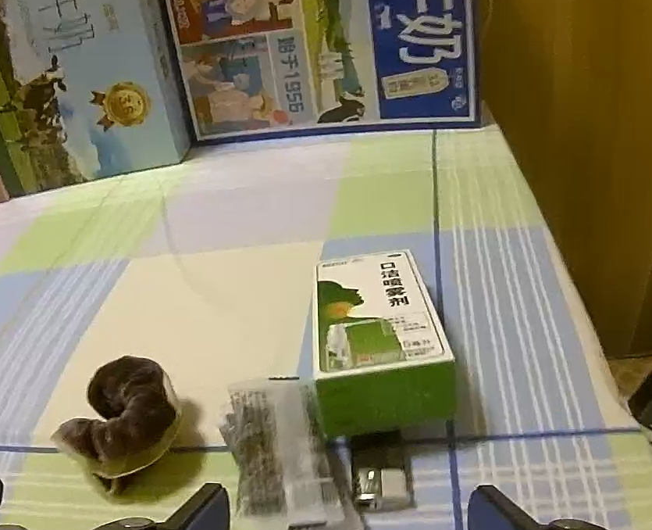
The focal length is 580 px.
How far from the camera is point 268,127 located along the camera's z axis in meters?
0.561

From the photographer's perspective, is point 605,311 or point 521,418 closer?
point 521,418

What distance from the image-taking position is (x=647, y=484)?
21.2cm

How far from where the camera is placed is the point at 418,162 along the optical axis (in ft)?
1.581

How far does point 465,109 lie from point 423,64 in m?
0.059

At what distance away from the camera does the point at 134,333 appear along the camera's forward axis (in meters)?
0.347

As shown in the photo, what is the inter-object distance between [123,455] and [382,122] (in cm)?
40.3

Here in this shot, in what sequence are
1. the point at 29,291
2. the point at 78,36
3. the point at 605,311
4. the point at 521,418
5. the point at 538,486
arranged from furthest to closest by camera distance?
the point at 605,311
the point at 78,36
the point at 29,291
the point at 521,418
the point at 538,486

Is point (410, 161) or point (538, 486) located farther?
point (410, 161)

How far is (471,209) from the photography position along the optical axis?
41.1cm

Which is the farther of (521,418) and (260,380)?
(260,380)

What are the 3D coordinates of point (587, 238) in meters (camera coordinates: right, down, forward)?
(0.342, -0.043, 0.716)

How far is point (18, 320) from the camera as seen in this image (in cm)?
37.9

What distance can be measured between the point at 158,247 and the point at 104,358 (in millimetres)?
118

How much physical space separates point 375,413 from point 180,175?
0.368 meters

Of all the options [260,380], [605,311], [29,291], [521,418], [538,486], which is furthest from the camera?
[605,311]

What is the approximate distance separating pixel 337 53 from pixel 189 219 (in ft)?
0.667

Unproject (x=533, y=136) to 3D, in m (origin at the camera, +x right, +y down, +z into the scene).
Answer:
(0.238, -0.156, 0.641)

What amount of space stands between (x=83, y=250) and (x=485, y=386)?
33.2 cm

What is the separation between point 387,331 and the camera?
247mm

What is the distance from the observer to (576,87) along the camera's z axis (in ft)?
1.975

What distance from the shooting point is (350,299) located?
0.280 metres

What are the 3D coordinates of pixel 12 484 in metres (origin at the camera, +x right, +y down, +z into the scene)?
(-0.168, 0.109, 0.260)
